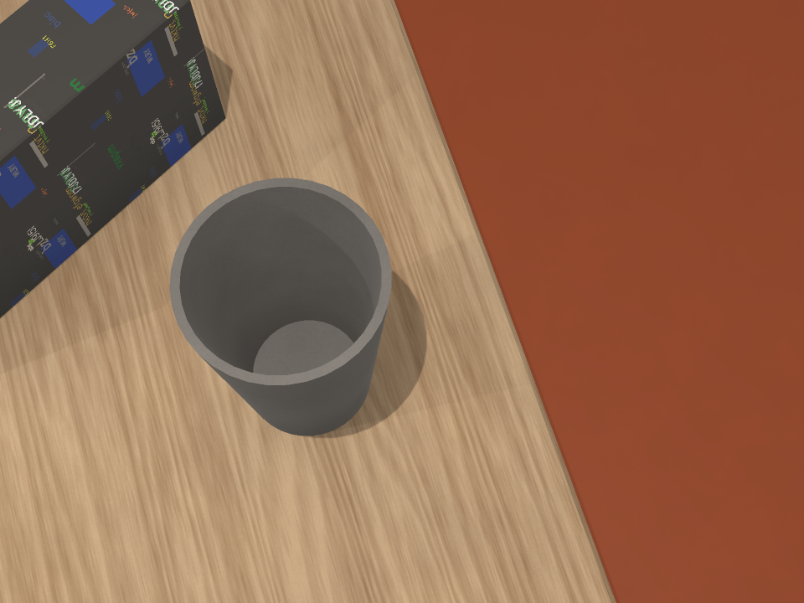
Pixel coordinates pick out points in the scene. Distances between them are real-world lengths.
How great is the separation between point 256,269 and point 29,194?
84mm

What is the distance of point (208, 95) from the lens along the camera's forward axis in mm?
489

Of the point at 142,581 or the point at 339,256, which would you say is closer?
the point at 339,256

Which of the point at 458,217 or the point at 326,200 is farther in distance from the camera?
the point at 458,217

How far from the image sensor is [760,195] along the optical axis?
1.51m

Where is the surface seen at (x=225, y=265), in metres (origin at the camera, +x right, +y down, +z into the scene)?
(-0.058, -0.012, 0.416)

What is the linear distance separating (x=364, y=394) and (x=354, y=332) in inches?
0.96

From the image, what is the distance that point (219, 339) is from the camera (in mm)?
425

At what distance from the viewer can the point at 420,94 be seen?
0.52 metres

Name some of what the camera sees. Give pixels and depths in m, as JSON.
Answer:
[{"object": "cup", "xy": [286, 299], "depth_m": 0.460}]

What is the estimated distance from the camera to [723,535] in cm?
137.0

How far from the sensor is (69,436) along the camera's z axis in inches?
18.45

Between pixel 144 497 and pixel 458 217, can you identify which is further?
pixel 458 217

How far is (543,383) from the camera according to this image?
1.43 meters

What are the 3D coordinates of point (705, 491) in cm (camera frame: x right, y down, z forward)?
(33.0, 20.6, 138.7)

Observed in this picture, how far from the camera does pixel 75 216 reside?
475 mm

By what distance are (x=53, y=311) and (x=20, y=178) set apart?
0.237 ft

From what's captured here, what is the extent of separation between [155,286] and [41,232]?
0.158 feet
